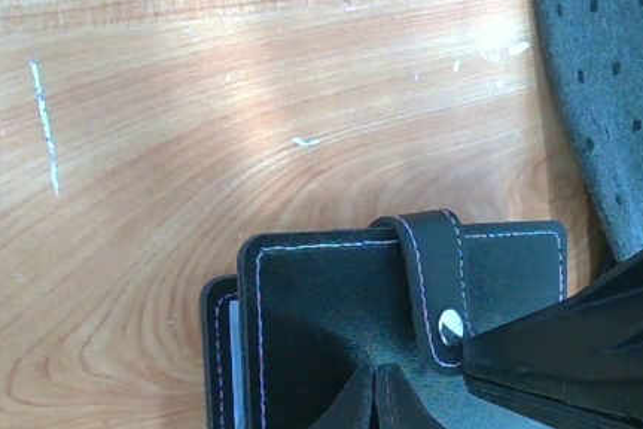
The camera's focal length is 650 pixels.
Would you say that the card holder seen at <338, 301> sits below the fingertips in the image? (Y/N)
N
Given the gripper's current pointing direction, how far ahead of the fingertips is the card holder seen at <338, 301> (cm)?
~0.9 cm
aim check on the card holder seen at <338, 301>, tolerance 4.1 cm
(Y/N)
Y
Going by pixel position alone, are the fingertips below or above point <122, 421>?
above
